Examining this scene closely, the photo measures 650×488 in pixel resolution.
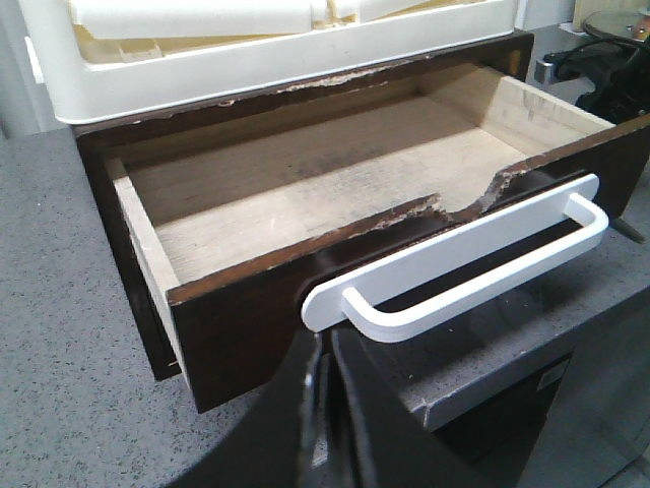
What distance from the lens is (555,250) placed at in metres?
0.258

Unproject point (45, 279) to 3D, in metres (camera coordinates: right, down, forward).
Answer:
(-0.259, 0.053, 0.463)

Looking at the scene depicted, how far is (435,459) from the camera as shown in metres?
0.062

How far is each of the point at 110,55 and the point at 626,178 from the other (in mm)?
328

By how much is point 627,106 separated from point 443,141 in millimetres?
199

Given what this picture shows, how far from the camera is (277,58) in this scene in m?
0.311

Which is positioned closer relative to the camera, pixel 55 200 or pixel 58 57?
pixel 58 57

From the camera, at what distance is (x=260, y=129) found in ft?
1.441

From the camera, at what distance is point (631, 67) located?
45.8cm

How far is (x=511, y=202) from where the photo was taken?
0.278 m

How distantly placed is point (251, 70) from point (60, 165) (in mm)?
437

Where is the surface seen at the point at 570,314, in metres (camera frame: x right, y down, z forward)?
(0.206, 0.078, 0.423)

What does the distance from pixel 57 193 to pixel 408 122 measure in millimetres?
408

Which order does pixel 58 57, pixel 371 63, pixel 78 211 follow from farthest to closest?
pixel 78 211
pixel 371 63
pixel 58 57

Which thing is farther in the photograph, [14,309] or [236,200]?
[14,309]

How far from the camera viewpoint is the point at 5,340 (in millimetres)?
406

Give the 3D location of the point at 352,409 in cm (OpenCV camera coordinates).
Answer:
(0.4, 2.8, 7.5)

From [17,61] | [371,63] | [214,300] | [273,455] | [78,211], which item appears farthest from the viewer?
[17,61]

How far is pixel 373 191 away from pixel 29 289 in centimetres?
32.3

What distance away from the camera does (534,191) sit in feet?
0.936

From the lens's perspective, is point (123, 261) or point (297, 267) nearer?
point (297, 267)

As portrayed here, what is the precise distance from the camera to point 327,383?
10.6 centimetres

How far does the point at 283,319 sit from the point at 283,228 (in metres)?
0.118
